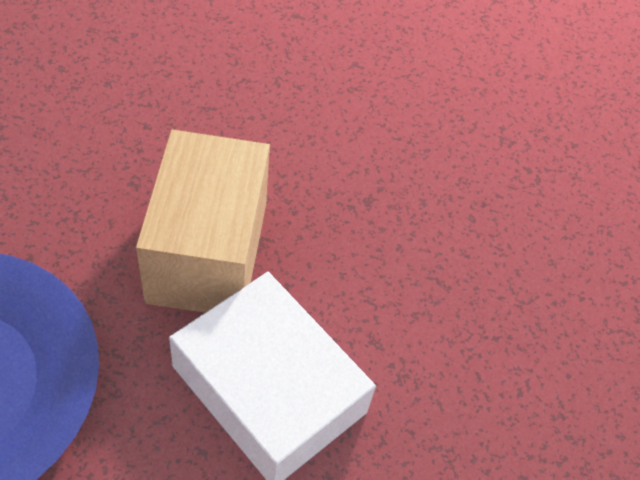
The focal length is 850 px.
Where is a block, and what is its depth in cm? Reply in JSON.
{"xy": [203, 221], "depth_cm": 45.2}
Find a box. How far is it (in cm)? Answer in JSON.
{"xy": [271, 377], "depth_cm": 42.8}
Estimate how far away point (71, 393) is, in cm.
43.7
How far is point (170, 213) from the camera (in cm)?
45.3
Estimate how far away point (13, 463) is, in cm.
41.5
